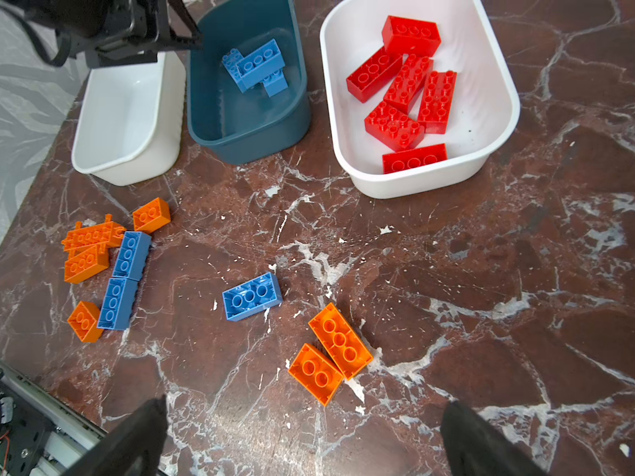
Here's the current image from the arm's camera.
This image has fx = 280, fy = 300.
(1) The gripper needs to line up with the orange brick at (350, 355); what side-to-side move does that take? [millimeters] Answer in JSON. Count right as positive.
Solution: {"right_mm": 52}
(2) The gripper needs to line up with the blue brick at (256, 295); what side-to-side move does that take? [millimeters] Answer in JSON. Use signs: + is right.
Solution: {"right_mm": -46}
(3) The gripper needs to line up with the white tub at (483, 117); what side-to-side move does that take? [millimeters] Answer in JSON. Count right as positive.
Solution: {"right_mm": 199}
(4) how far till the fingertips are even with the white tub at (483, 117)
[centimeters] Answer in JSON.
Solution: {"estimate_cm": 26.3}
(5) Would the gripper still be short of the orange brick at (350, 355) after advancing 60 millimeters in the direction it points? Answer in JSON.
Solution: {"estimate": true}
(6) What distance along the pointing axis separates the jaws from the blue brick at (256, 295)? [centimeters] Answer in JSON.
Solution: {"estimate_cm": 20.6}
